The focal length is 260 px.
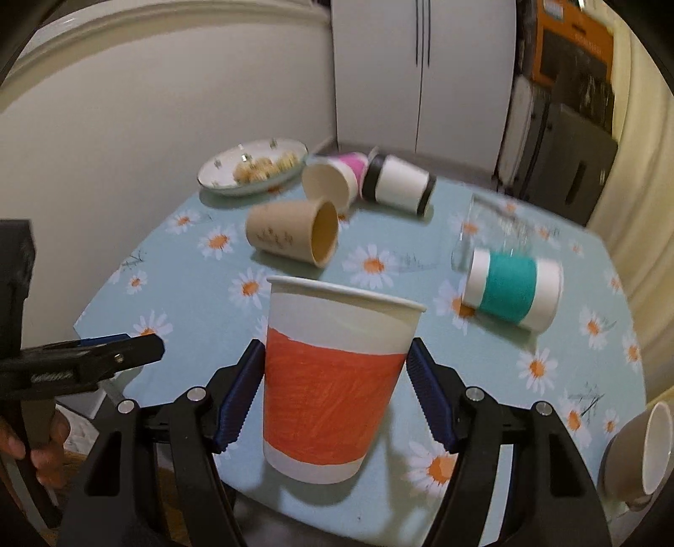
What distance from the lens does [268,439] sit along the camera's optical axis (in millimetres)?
101

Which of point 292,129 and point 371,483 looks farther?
point 292,129

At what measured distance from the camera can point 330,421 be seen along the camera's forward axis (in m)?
0.090

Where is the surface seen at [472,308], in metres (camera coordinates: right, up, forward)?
(0.142, -0.030, 0.237)

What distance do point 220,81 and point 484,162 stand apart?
4.688 ft

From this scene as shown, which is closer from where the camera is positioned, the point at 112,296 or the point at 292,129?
the point at 112,296

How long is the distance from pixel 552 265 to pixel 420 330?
14.6 cm

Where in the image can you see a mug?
[636, 455]

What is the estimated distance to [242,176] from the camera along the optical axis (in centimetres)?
40.1

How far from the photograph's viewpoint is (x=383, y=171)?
0.310 m

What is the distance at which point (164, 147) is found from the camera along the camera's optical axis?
1.760 ft

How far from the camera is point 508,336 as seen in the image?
0.211 m

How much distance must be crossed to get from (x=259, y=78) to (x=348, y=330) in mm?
1081

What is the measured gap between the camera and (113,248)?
19.02 inches

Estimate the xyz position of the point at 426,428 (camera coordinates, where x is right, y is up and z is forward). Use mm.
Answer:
(71, -115, 166)

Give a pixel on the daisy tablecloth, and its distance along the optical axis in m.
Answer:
[190, 295], 0.263 m

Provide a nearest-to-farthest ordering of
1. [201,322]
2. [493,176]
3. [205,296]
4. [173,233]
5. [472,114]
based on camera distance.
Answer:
1. [201,322]
2. [205,296]
3. [173,233]
4. [472,114]
5. [493,176]

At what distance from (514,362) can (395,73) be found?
1.512 meters

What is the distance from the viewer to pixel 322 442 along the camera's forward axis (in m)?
0.090

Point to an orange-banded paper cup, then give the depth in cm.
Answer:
(333,379), 9.0 cm
